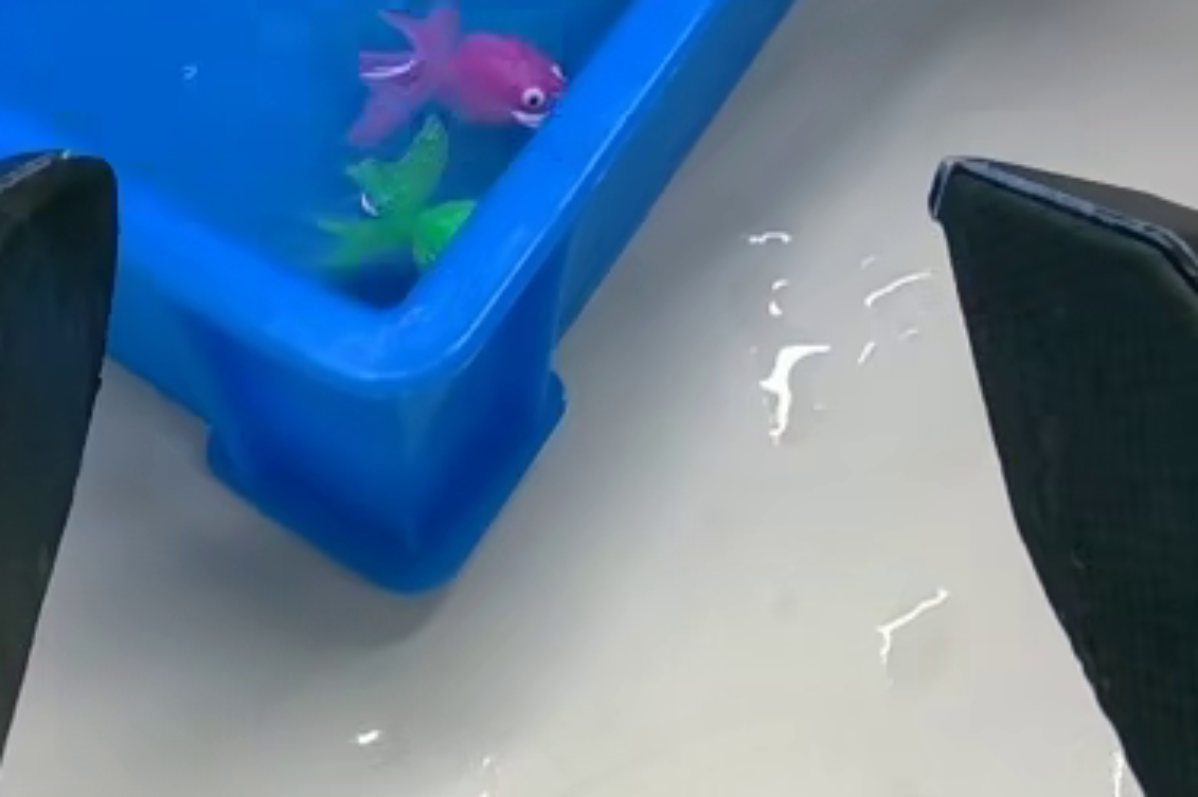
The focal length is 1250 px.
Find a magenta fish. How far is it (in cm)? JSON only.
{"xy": [494, 80], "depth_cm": 23.8}
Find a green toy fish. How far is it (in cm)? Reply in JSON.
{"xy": [401, 185], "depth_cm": 22.9}
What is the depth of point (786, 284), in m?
0.23
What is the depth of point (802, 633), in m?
0.20
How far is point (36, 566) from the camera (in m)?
0.08
